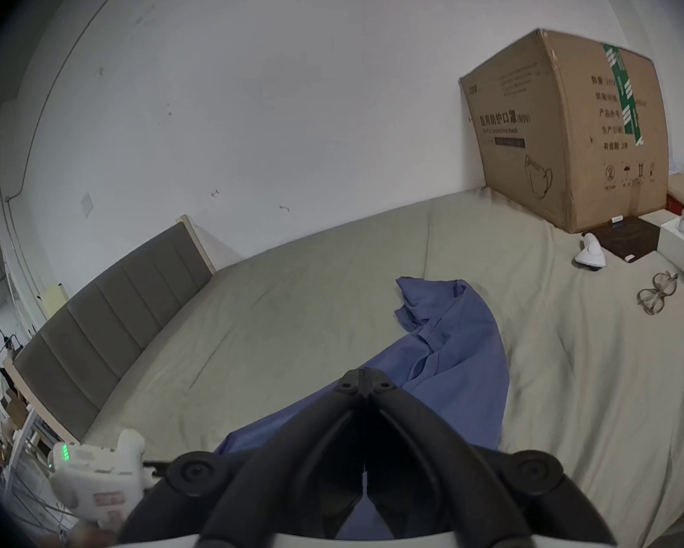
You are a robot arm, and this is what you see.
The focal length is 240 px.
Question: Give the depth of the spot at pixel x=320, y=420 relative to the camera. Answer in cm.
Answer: about 7 centimeters

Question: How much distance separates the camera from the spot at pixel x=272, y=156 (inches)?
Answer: about 39 inches

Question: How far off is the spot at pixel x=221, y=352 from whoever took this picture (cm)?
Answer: about 53 centimeters

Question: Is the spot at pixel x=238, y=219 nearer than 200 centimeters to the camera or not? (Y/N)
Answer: Y

